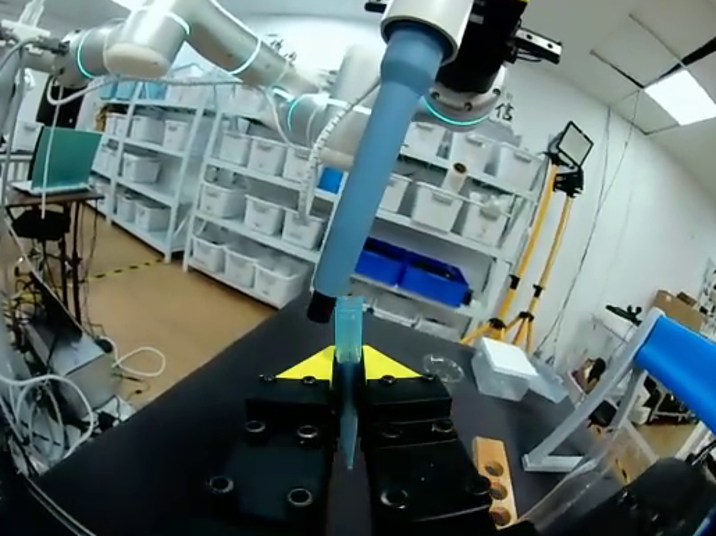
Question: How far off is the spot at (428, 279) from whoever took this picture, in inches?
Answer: Maybe 68.5 inches.

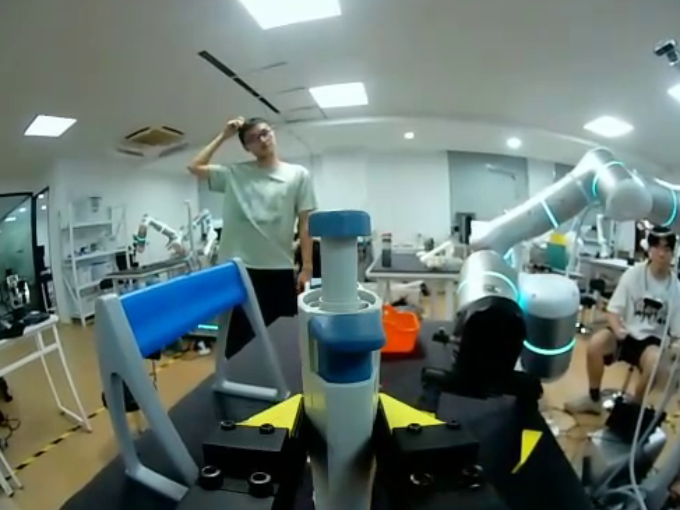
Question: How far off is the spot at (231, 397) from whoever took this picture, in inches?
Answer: Maybe 20.1 inches.

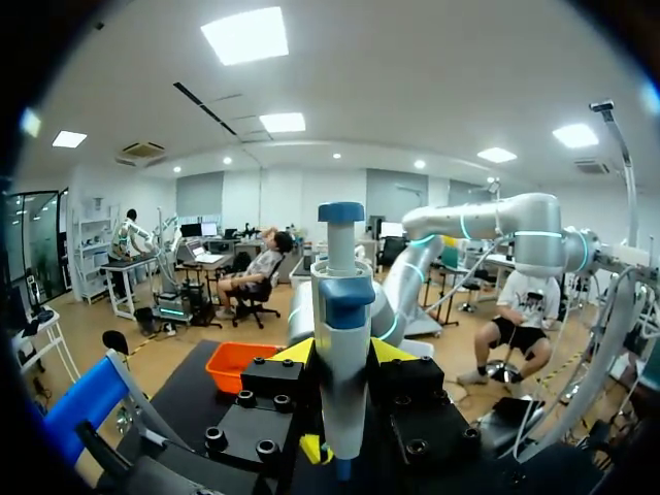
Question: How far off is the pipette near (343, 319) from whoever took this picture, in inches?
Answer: Maybe 3.3 inches.

